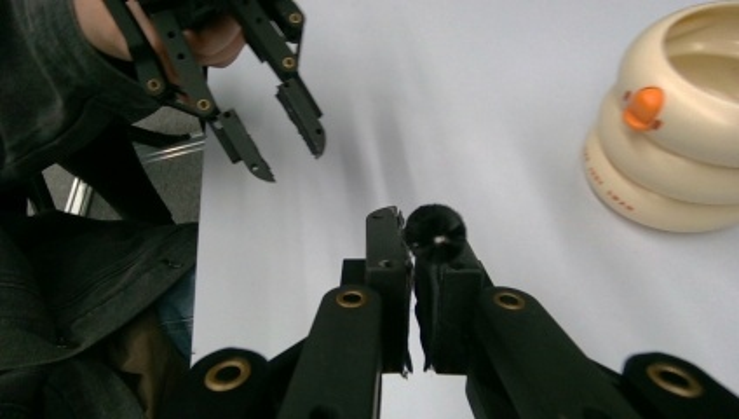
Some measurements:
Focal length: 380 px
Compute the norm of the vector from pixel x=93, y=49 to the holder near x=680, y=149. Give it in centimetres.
33.8 centimetres

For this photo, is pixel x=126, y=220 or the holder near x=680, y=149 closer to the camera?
the holder near x=680, y=149

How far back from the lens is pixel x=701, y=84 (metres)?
0.238 metres

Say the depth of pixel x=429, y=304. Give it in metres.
0.083 metres

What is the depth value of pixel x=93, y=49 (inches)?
9.3 inches

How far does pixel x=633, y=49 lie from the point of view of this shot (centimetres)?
20.1 centimetres

